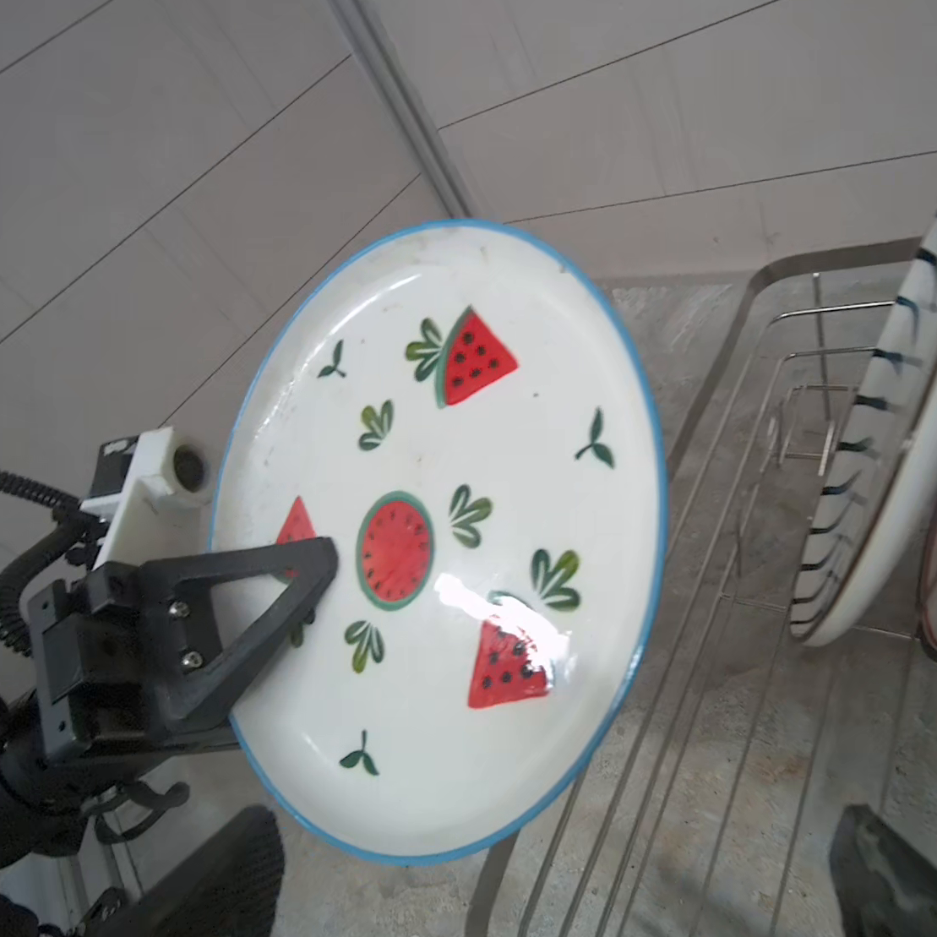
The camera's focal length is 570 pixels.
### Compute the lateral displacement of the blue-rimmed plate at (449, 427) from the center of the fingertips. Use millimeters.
31 mm left, approximately.

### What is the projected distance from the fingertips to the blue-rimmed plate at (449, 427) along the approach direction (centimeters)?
13.9 cm more.

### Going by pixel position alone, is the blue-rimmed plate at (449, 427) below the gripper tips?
No.

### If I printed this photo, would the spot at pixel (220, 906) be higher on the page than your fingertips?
No.

